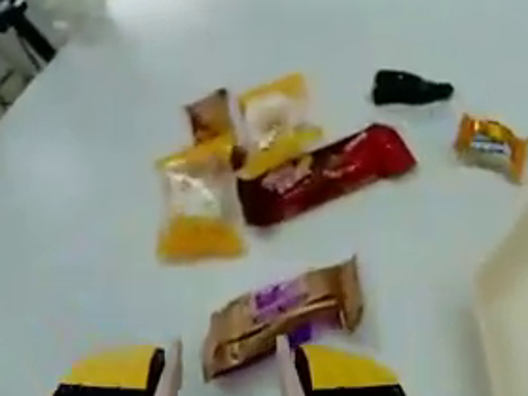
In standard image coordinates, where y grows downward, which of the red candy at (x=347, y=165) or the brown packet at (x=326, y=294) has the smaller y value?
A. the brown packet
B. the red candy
B
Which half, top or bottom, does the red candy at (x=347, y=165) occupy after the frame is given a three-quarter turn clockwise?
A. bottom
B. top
B
